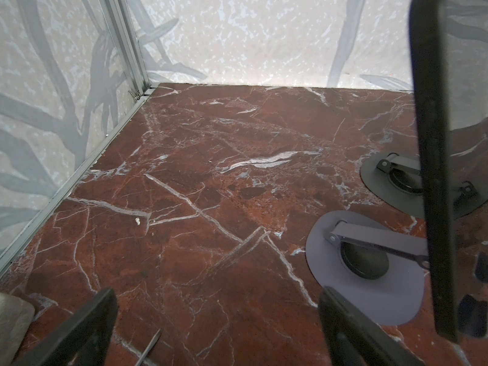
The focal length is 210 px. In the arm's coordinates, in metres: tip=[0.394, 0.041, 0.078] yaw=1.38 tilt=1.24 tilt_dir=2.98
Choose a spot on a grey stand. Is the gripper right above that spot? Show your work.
Grey stand: at (356, 250)
Going straight down, the gripper lands at: (223, 334)
Error right in the picture ≈ 0.109 m
Error up in the picture ≈ 0.049 m
Picture right, in the arm's axes = (cos(yaw), sin(yaw)) = (cos(1.38), sin(1.38)) = (0.190, 0.982)
Picture up, in the arm's axes = (-sin(yaw), cos(yaw)) = (-0.982, 0.190)
Move = error right · picture right + error up · picture up = 0.109 · (0.190, 0.982) + 0.049 · (-0.982, 0.190) = (-0.027, 0.116) m
New position = tip + move = (0.394, 0.041) + (-0.027, 0.116) = (0.367, 0.157) m
Length of the move = √((-0.027)² + 0.116²) = 0.119 m
Lined up (within 0.02 m)? 0.119 ≥ 0.02, so no
